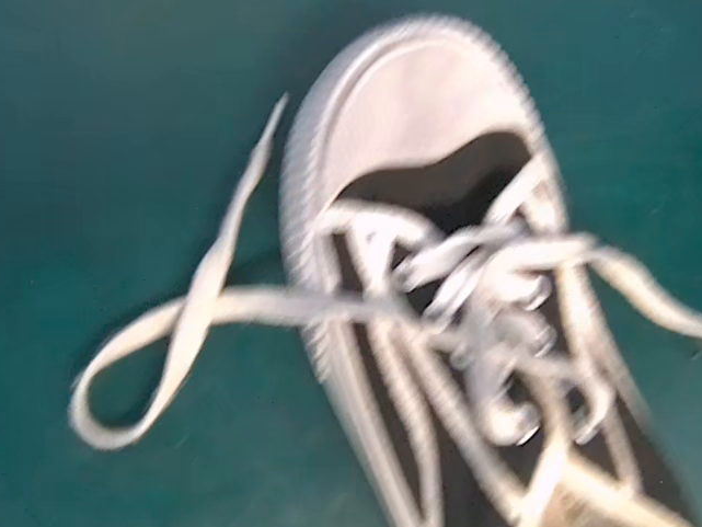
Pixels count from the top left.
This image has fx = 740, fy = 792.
what's the real distance the spot at <551, 490> to the spot at <58, 313>
(Unit: millimeters)
166
Is the spot at <58, 313> nearer the camera than the spot at <575, 36> is?
yes
Would you say the spot at <204, 310> is behind the spot at <551, 490>, depth-wise, from the camera's view?
yes
distance from the spot at <575, 36> to the spot at <655, 343>, in millimeters?
118
